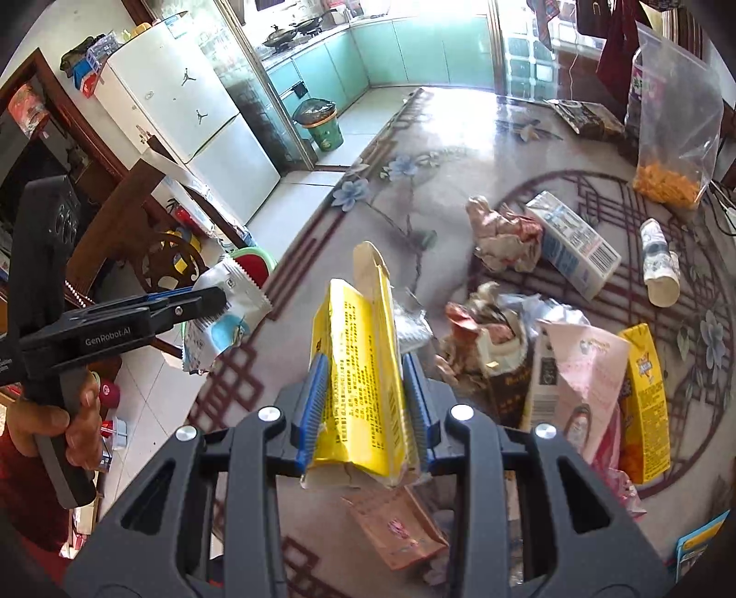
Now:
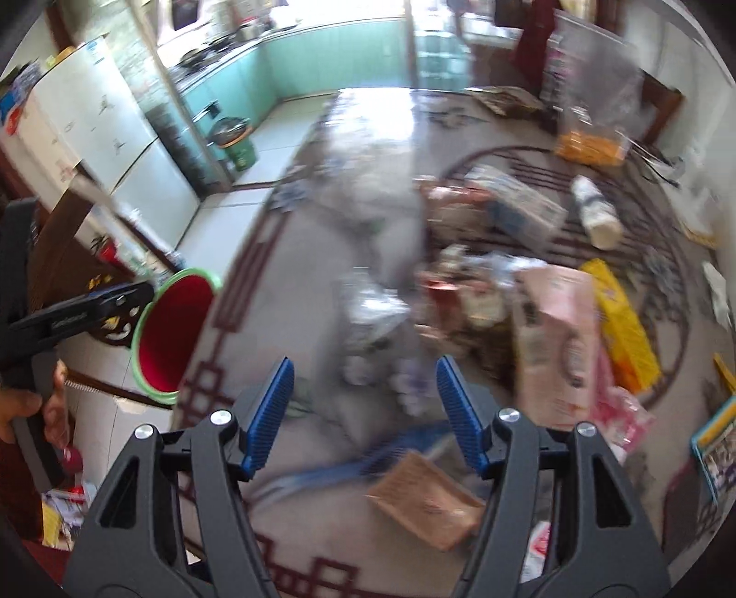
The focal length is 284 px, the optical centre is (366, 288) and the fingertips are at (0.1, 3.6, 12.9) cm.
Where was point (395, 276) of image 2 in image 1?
[434, 296]
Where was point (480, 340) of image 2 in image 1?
[488, 387]
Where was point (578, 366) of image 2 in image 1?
[579, 442]
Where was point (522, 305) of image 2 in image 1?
[542, 360]
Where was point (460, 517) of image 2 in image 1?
[418, 546]
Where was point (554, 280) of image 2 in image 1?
[582, 342]
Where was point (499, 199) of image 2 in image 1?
[553, 234]
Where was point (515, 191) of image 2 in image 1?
[572, 227]
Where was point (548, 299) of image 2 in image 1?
[569, 362]
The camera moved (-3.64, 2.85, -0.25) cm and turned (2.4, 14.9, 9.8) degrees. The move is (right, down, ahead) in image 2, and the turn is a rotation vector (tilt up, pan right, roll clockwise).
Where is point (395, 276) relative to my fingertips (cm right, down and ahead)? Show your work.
In image 1: (434, 296)
Lens distortion: small
With the camera's turn undone = (434, 296) rotated by (-2.4, -14.9, -9.8) degrees = (361, 302)
Parallax in x = 361 - 395 = -34 px
Pixels from centre = 361 - 366 = -5 px
Depth = (focal length · move right - pixels from centre · move ahead) / parallax = (284 · (-3.64) - (-5) · (-0.25)) / (-34) = (-1033.76 - 1.25) / (-34) = -1035.01 / (-34) = 30.4 cm
Right of the camera = (x - centre x) · depth / focal length = (395 - 366) · 30.4 / 284 = 3.1 cm
Down from the camera = (y - centre y) · depth / focal length = (276 - 288) · 30.4 / 284 = -1.3 cm
From the fingertips = (right, down, depth) - fingertips = (3.1, -1.3, 30.4) - (0.1, 3.6, 12.9) = (3.0, -4.9, 17.5) cm
Between the fingers? no
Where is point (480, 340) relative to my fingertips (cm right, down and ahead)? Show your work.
In image 1: (488, 387)
Lens distortion: too large to triangulate
Depth ≈ 20.4 cm
Right of the camera ≈ 8.8 cm
Down from the camera ≈ 4.0 cm
From the fingertips = (right, down, depth) - fingertips = (8.8, 4.0, 20.4) - (0.1, 3.6, 12.9) = (8.7, 0.4, 7.5) cm
Between the fingers? no
